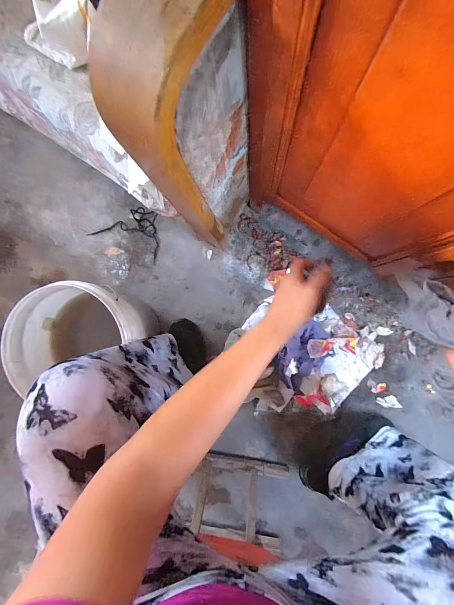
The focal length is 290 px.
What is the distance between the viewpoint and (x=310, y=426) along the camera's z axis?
2.396 feet

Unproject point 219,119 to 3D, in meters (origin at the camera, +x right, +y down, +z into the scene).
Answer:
(-0.009, -0.213, 0.339)

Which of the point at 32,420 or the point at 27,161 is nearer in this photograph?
the point at 32,420

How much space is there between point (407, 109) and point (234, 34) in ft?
0.563

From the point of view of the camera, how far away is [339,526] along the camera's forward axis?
2.367 ft

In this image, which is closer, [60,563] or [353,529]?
[60,563]

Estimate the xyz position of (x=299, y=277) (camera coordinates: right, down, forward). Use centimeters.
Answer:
(10.5, -3.6, 42.6)

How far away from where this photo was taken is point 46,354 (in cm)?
67.2

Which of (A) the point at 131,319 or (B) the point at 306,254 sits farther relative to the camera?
(B) the point at 306,254

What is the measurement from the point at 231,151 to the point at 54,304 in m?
0.494

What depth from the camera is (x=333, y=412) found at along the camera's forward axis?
2.383 feet

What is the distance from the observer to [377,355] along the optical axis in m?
0.719

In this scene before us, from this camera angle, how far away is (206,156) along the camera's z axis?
14.29 inches

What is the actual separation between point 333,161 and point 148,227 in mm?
554

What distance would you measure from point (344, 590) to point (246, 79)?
2.022 feet

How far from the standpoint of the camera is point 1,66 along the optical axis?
0.498m

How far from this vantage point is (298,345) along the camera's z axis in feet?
2.273

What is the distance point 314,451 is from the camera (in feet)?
2.376

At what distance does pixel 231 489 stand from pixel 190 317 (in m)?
0.451

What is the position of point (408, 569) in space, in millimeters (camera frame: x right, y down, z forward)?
(204, 301, 328)

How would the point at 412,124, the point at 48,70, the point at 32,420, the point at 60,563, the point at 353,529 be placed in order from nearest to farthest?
1. the point at 60,563
2. the point at 412,124
3. the point at 32,420
4. the point at 48,70
5. the point at 353,529

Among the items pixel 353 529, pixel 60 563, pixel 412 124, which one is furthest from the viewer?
pixel 353 529

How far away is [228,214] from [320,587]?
0.596 meters
